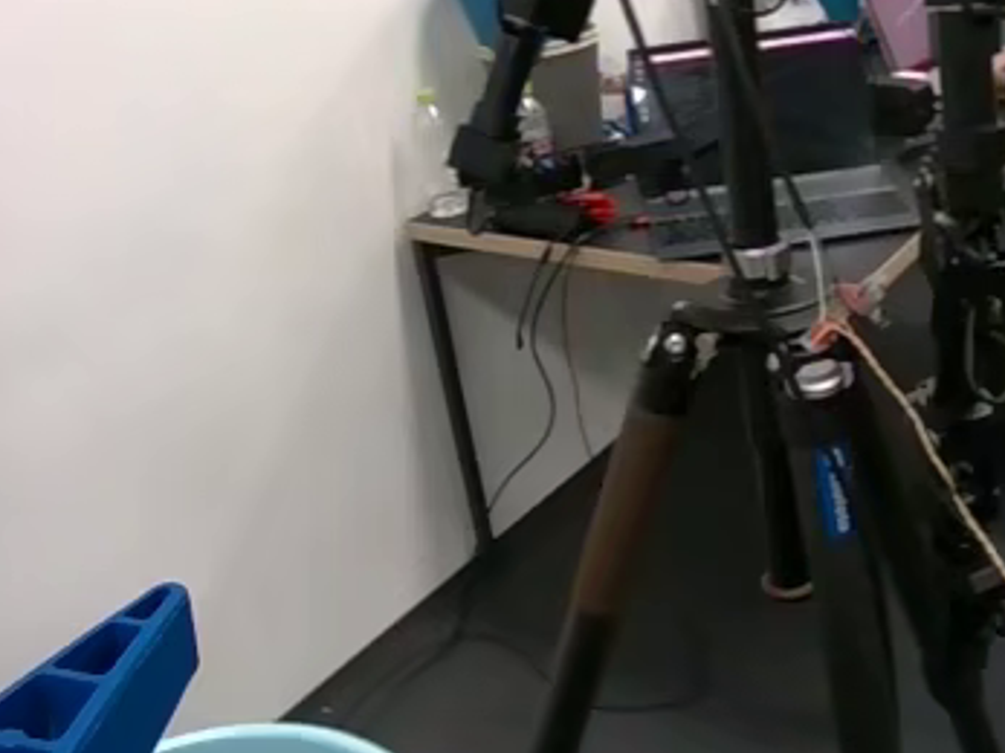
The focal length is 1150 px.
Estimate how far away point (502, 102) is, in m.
0.830
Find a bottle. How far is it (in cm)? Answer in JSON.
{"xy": [424, 149], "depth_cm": 185.9}
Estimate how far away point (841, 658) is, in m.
0.742
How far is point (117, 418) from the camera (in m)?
1.480
